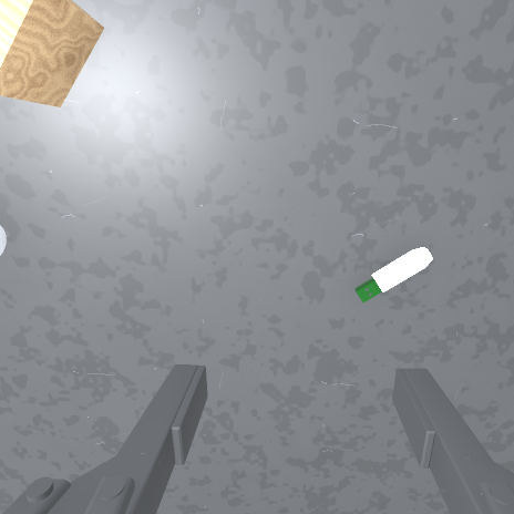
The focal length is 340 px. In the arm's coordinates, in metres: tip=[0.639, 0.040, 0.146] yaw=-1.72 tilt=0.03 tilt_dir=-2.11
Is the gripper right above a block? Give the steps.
Block: at (17, 45)
Spot straight below the gripper: (293, 294)
Error right in the picture: about -0.099 m
Error up in the picture: about 0.109 m
Picture right, in the arm's axes = (cos(yaw), sin(yaw)) = (cos(-1.72), sin(-1.72)) = (-0.149, -0.989)
Picture up, in the arm's axes = (-sin(yaw), cos(yaw)) = (0.989, -0.149)
Move = error right * picture right + error up * picture up = -0.099 * (-0.149, -0.989) + 0.109 * (0.989, -0.149) = (0.123, 0.082) m
New position = tip + move = (0.639, 0.040) + (0.123, 0.082) = (0.762, 0.122) m
Distance to move = sqrt(0.123^2 + 0.082^2) = 0.148 m
Lined up (within 0.02 m)? 0.148 >= 0.02, so no
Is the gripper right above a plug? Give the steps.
Plug: at (394, 273)
Spot straight below the gripper: (293, 294)
Error right in the picture: about 0.053 m
Error up in the picture: about 0.017 m
Picture right, in the arm's axes = (cos(yaw), sin(yaw)) = (cos(-1.72), sin(-1.72)) = (-0.149, -0.989)
Picture up, in the arm's axes = (-sin(yaw), cos(yaw)) = (0.989, -0.149)
Move = error right * picture right + error up * picture up = 0.053 * (-0.149, -0.989) + 0.017 * (0.989, -0.149) = (0.009, -0.055) m
New position = tip + move = (0.639, 0.040) + (0.009, -0.055) = (0.648, -0.015) m
Distance to move = sqrt(0.009^2 + (-0.055)^2) = 0.056 m
Lined up (within 0.02 m)? 0.056 >= 0.02, so no
